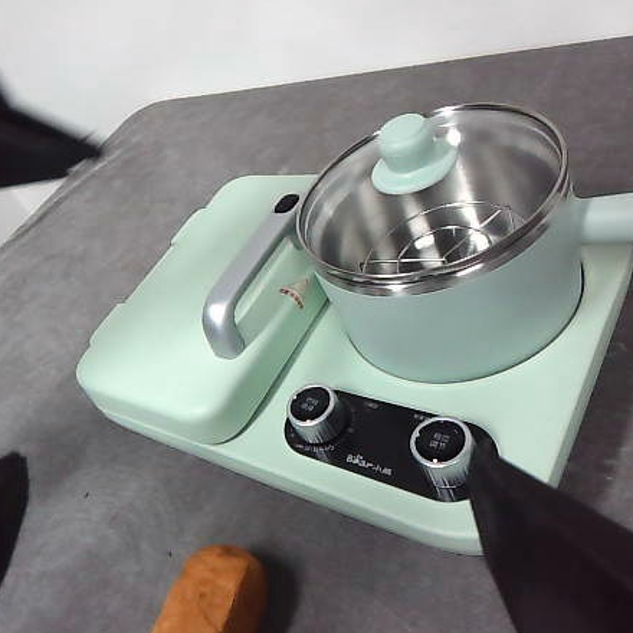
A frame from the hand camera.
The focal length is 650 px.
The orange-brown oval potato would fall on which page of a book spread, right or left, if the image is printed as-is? left
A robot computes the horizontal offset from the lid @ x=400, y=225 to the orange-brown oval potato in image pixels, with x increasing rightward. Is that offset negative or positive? negative
